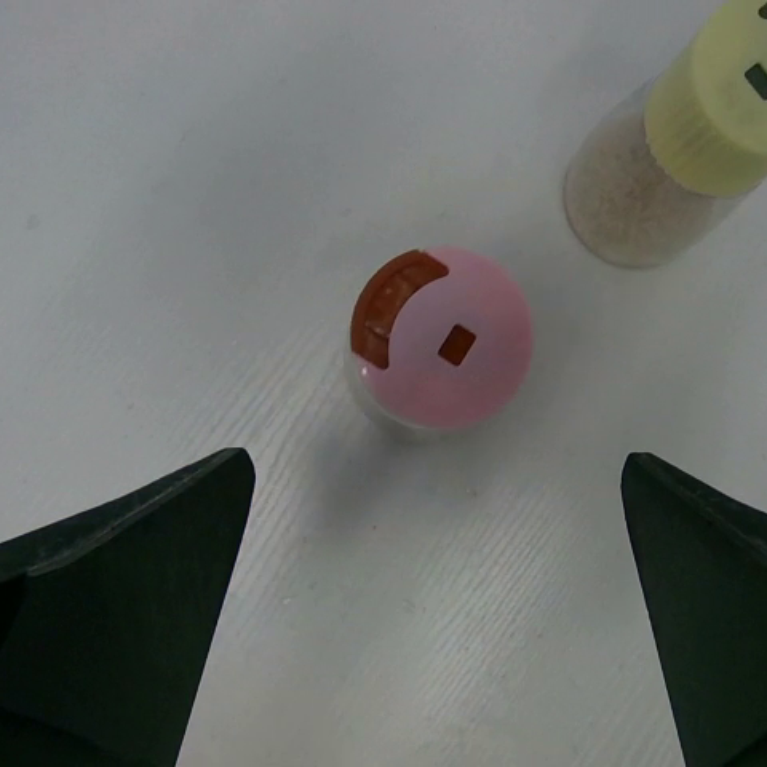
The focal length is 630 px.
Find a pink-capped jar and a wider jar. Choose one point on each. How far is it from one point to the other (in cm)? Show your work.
Pink-capped jar: at (440, 347), depth ≈ 15.4 cm
Wider jar: at (756, 91), depth ≈ 16.8 cm
Offset across the image ≈ 11.1 cm
Depth offset = 16.8 - 15.4 = 1.4 cm
Total distance = sqrt(offset across the image^2 + depth offset^2) = sqrt(11.1^2 + 1.4^2) = 11.2 cm
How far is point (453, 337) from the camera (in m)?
0.154
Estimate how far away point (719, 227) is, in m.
0.275
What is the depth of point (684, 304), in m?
0.272
